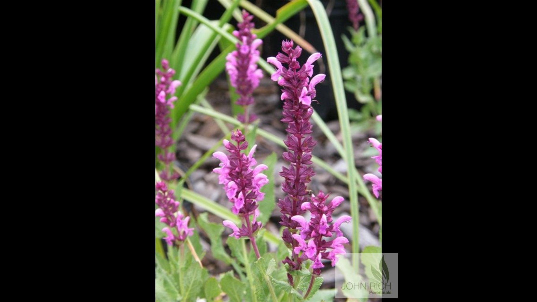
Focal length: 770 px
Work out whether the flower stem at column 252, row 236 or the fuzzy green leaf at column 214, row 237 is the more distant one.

fuzzy green leaf

